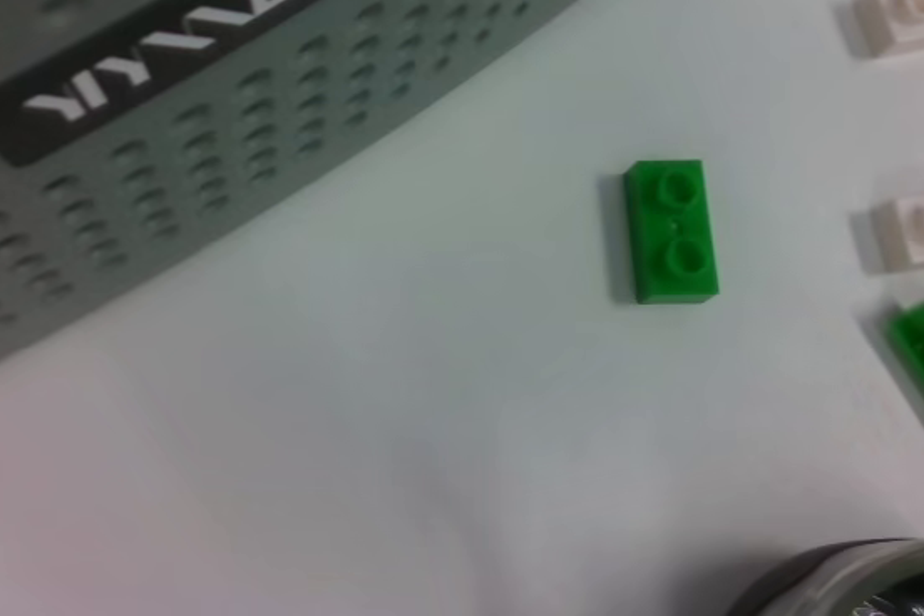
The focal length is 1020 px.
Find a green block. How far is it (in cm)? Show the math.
Pixel: (667, 230)
Opposite edges: (661, 162), (678, 301)
Apparent size = sqrt((678 - 661)^2 + (301 - 162)^2) = 140 px
Physical size: about 3.3 cm
Depth = focal length * physical size / apparent size = 1020 * 3.3 / 140 = 24.0 cm
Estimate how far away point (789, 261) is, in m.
0.246
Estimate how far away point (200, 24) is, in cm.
12.6
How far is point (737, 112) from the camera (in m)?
0.255
